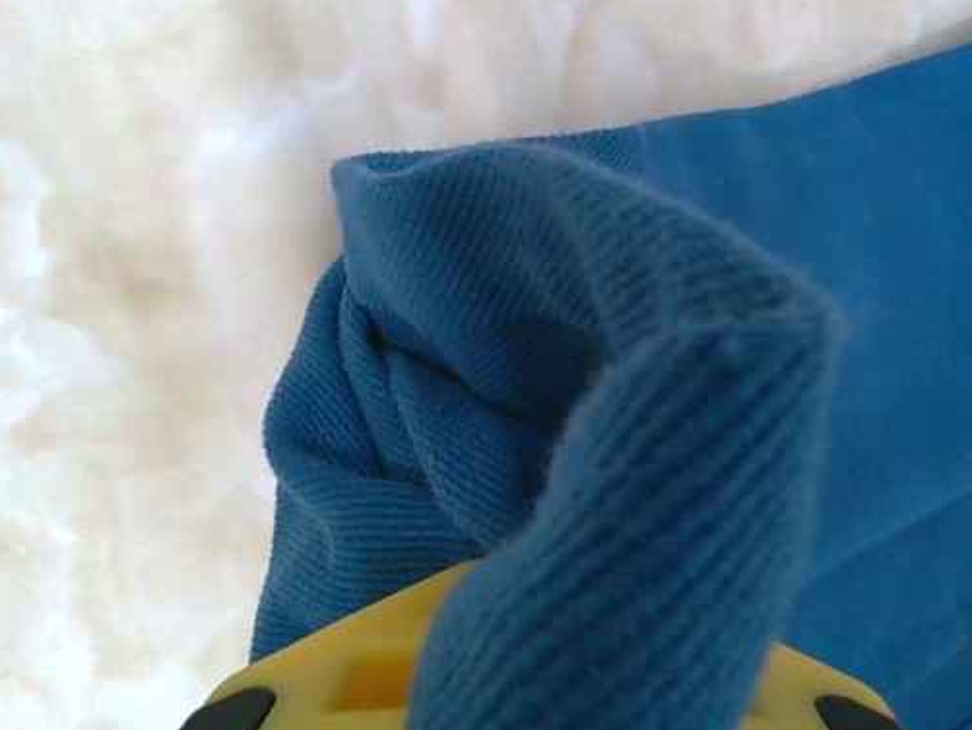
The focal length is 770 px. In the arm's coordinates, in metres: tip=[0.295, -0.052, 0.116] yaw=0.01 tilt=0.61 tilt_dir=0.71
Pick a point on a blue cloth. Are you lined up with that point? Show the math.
Blue cloth: at (645, 509)
Where the gripper would land if lowered straight down: (342, 443)
Error right in the picture: about -0.013 m, ignoring height (the point only appears right of the landing spot because of the viewpoint)
Error up in the picture: about 0.025 m, ignoring height (the point only appears below the landing spot because of the viewpoint)
Picture right, in the arm's axes = (cos(yaw), sin(yaw)) = (cos(0.01), sin(0.01)) = (1.000, 0.010)
Picture up, in the arm's axes = (-sin(yaw), cos(yaw)) = (-0.010, 1.000)
Move = error right * picture right + error up * picture up = -0.013 * (1.000, 0.010) + 0.025 * (-0.010, 1.000) = (-0.013, 0.025) m
Target = tip + move = (0.295, -0.052) + (-0.013, 0.025) = (0.282, -0.027) m
Length of the move = sqrt((-0.013)^2 + 0.025^2) = 0.028 m
Lined up (within 0.02 m)? 0.028 >= 0.02, so no
